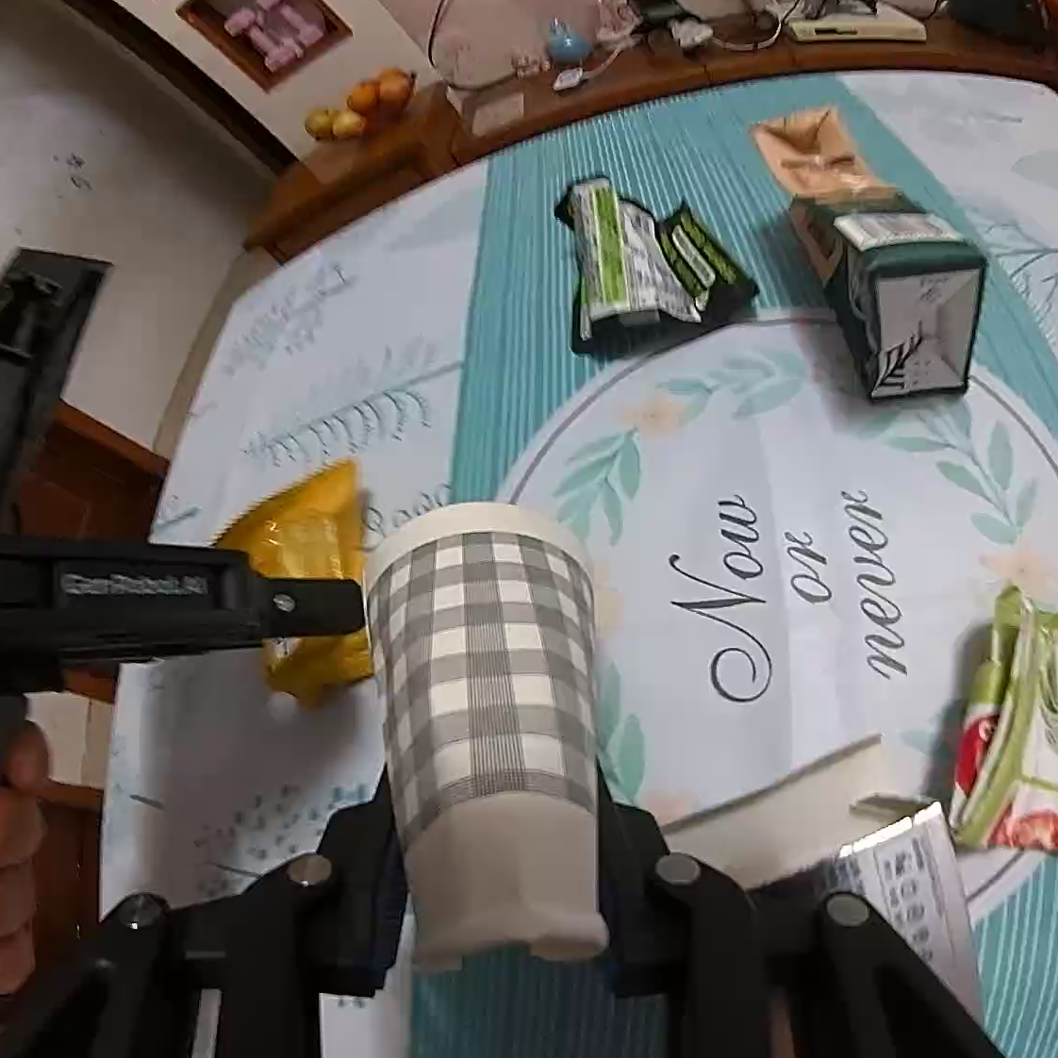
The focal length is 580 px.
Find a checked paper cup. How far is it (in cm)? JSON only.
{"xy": [480, 595], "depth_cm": 9.6}
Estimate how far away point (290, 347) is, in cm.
31.2
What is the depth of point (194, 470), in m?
0.325
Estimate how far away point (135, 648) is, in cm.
11.0
